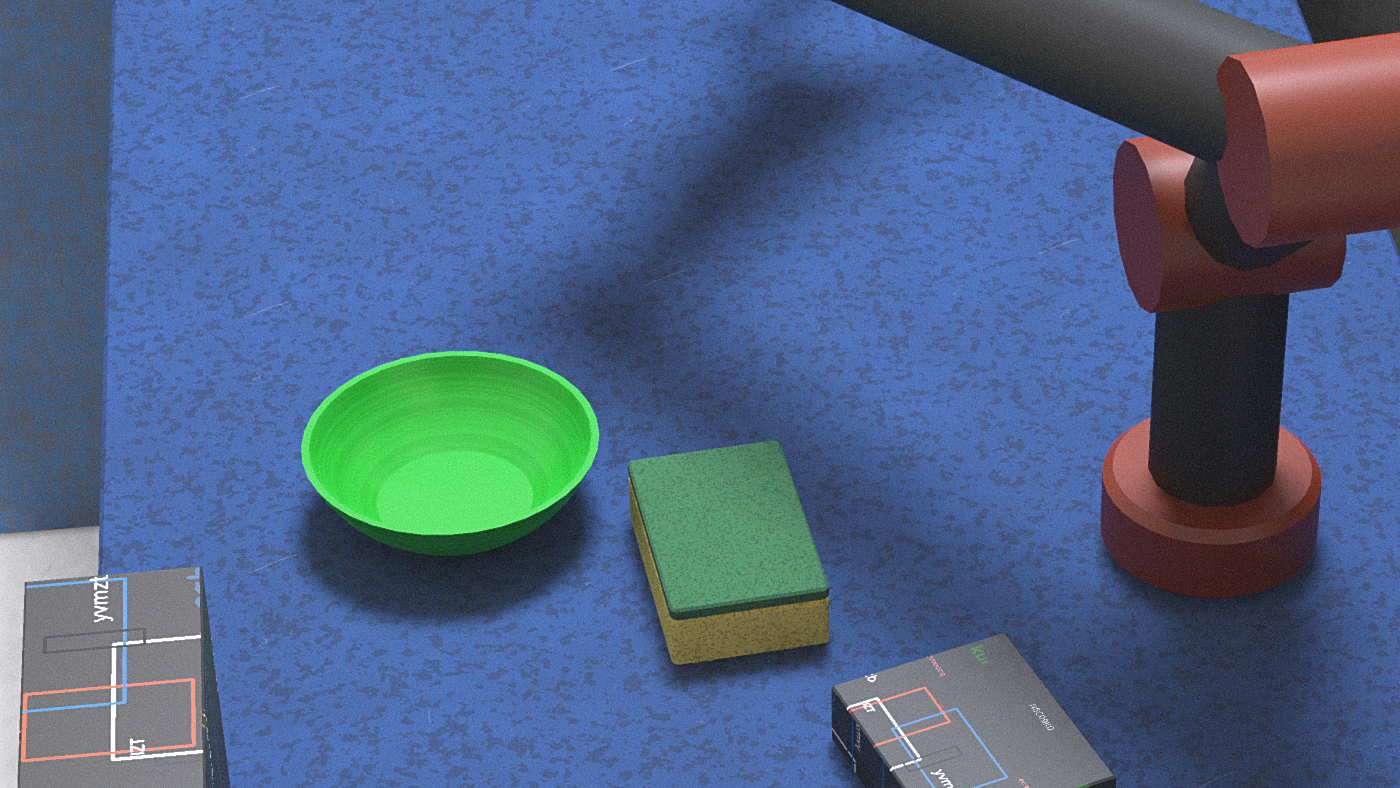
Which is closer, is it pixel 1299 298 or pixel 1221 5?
pixel 1299 298

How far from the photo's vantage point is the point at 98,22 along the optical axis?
2.72m

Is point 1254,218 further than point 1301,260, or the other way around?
point 1301,260

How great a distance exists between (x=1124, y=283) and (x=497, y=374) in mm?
284

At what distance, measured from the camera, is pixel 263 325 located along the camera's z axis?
5.850ft

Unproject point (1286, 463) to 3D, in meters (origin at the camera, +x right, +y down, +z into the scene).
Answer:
(0.232, 0.027, 1.633)

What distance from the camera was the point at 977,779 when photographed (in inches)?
59.18

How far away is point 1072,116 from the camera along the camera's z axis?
1896mm

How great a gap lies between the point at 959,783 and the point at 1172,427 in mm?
184

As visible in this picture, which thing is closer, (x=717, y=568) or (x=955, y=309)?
(x=717, y=568)

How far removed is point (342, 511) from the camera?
1626 millimetres

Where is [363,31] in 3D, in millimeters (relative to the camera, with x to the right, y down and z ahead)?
(-160, -173, 1969)

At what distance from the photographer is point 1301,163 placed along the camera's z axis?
1.37 meters

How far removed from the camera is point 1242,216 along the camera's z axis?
141.3 centimetres

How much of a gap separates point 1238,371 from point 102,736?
1.654ft

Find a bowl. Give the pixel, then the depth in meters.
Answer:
(450, 450), 1.703 meters

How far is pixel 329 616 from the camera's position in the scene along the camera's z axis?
5.342 feet

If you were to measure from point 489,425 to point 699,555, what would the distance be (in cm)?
14.0
